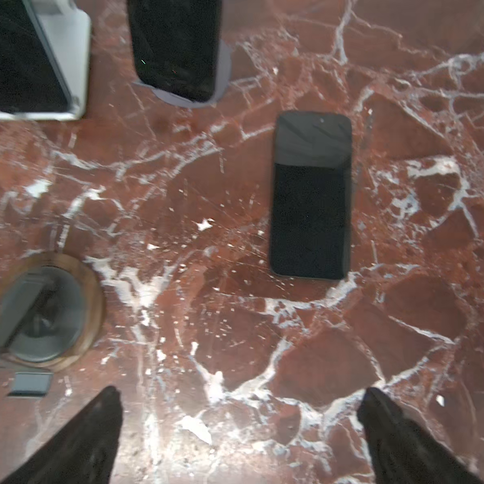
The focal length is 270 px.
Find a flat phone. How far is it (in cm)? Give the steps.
Pixel: (310, 195)
Edge pixels: (308, 278), (314, 112)
Span in the image = √((314 - 308)² + (278 - 112)²) = 166 px
Real span ≈ 14.7 cm
Distance = focal length · real span / span in the image = 270 · 14.7 / 166 = 23.9 cm
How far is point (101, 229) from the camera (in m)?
0.25
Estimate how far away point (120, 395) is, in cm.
22.4
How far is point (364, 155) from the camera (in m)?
0.26
